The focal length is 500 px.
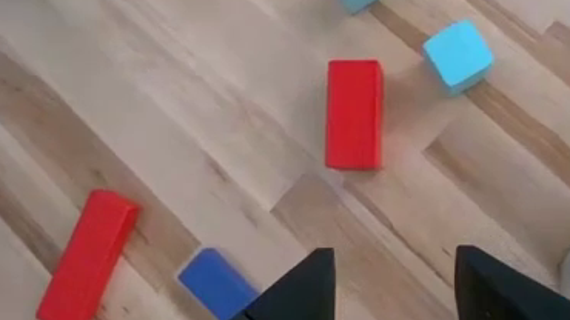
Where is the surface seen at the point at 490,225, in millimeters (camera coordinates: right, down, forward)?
(122, 39, 280)

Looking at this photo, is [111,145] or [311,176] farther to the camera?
[111,145]

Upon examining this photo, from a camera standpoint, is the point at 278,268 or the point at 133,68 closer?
the point at 278,268

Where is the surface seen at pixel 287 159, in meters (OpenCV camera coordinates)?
(0.002, 0.000, 0.317)

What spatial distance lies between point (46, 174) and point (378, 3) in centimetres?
24.8

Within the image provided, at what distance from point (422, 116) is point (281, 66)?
9.6 cm

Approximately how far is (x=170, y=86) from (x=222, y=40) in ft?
0.15

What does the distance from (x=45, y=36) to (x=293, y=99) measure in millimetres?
184

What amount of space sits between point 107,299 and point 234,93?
15.8 centimetres

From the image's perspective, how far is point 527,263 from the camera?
0.27m

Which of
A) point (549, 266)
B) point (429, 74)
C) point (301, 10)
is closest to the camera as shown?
point (549, 266)

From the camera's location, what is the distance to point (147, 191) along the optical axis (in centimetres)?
33.9

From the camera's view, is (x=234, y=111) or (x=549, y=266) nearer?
(x=549, y=266)

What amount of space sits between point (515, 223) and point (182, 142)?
0.705ft

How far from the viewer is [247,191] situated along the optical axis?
32.2 centimetres

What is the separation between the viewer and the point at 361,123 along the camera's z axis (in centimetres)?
27.7

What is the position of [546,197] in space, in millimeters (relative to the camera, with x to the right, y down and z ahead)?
(153, 22, 274)

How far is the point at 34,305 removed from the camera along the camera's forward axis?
0.35 meters

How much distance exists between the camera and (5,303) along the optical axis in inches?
14.03

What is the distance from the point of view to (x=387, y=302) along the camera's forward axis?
0.29 meters

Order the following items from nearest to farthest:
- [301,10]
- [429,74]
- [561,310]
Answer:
[561,310]
[429,74]
[301,10]

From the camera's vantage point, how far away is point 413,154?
297 millimetres

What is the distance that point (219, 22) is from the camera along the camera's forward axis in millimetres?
340
